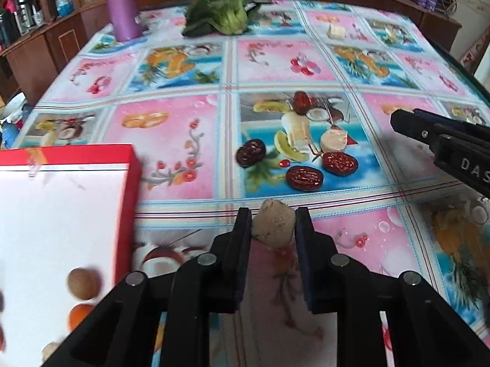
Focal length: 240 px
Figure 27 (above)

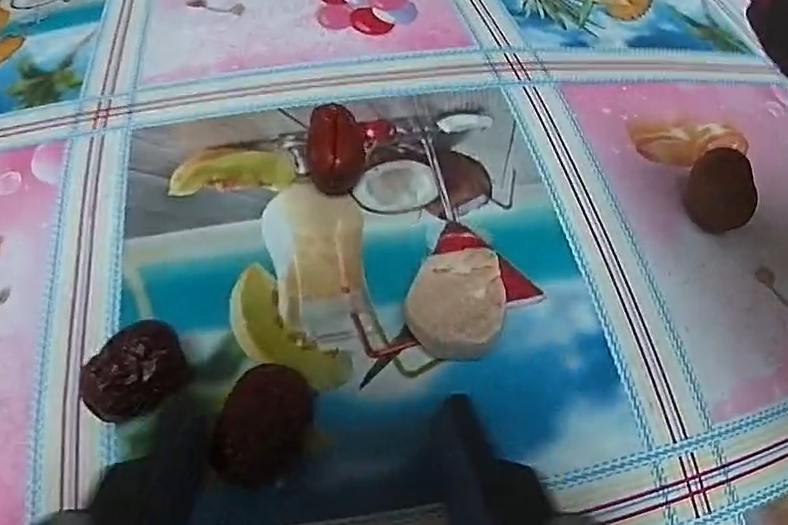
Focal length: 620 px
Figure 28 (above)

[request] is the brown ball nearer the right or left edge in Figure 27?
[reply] left
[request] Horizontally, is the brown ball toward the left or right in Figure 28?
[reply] right
